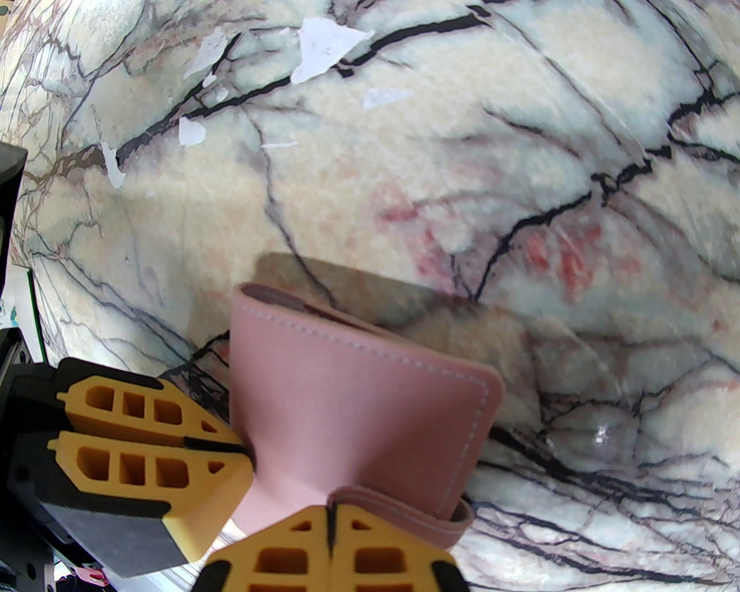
How far from the camera would you say the spot at <430, 165> is?
A: 174 mm
B: 85 mm
B: 85 mm
How far from the camera would you say the spot at <446, 343> is?
A: 797 mm
B: 389 mm
C: 92 mm
D: 189 mm
C: 92 mm
How far from the camera would you say the spot at <437, 383> is?
A: 79 mm
B: 160 mm
A: 79 mm
How far from the camera would you say the spot at <154, 143> is?
A: 128 mm
B: 212 mm
A: 128 mm
How far from the camera would you say the spot at <232, 111> is?
A: 67 mm
B: 107 mm
C: 172 mm
B: 107 mm
